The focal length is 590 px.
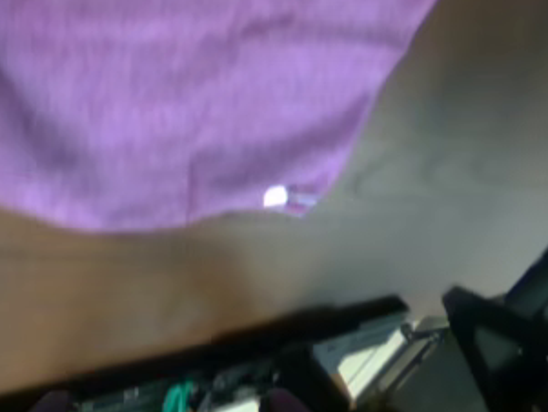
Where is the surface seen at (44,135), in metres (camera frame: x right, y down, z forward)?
(-0.109, -0.034, 0.268)

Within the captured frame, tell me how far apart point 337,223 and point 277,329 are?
0.13 meters

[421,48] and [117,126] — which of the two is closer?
[117,126]

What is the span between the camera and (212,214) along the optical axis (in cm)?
36.9

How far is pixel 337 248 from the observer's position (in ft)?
1.80

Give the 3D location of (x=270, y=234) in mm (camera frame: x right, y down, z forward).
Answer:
(-5, 22, 463)

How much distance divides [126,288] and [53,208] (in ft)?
0.41

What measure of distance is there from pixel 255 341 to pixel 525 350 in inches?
10.26

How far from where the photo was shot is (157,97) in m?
0.31

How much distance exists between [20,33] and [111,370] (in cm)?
29.3

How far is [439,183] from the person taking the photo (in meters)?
0.59

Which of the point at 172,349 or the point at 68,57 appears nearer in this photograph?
the point at 68,57

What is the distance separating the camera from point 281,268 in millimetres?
512

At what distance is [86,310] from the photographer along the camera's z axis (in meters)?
0.38

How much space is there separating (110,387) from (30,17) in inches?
11.71

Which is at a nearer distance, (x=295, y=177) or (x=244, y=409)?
(x=295, y=177)

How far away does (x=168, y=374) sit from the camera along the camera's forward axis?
47.2cm

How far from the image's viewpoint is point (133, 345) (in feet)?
1.46

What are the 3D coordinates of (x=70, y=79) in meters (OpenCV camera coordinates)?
(-0.096, -0.060, 0.266)

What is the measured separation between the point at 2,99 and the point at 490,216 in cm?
61.4

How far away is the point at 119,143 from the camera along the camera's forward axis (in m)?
0.31

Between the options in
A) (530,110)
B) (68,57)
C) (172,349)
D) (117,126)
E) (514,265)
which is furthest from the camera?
(514,265)

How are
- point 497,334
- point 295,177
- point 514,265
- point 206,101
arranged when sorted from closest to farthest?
1. point 206,101
2. point 497,334
3. point 295,177
4. point 514,265
